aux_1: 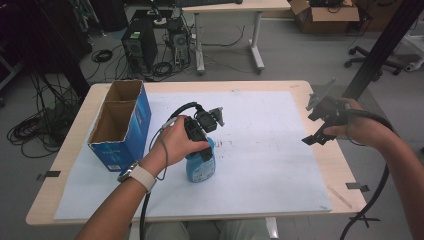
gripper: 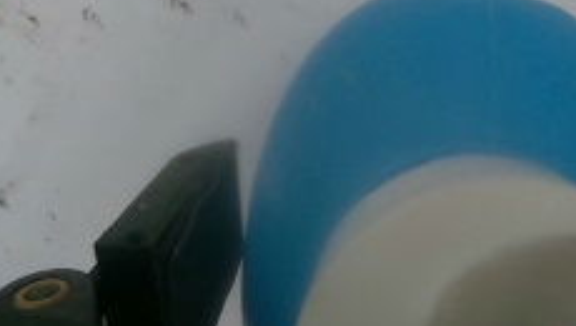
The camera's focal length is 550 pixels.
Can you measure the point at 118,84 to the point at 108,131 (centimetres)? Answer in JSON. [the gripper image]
{"estimate_cm": 2.1}
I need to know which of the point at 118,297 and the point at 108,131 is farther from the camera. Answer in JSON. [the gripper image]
{"estimate": "point at 108,131"}
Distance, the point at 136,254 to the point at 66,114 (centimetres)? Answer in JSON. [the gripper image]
{"estimate_cm": 18.5}
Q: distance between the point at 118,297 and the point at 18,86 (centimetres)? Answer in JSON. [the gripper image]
{"estimate_cm": 19.6}
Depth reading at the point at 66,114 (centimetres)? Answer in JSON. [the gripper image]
{"estimate_cm": 24.1}
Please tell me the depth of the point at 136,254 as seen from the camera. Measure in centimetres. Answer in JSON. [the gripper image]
{"estimate_cm": 7.5}
